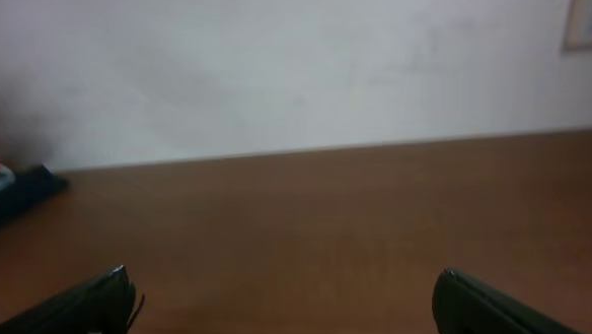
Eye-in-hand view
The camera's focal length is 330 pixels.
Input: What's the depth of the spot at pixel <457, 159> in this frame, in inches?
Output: 20.5 inches.
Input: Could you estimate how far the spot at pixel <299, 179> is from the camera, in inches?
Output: 21.2 inches.
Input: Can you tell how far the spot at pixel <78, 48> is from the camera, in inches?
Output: 23.3 inches.
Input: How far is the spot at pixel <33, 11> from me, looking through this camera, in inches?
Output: 22.4 inches.
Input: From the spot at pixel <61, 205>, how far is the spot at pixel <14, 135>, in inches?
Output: 11.1 inches.
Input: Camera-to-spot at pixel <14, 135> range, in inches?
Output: 27.6 inches.
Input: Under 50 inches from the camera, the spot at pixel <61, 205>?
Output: Yes.
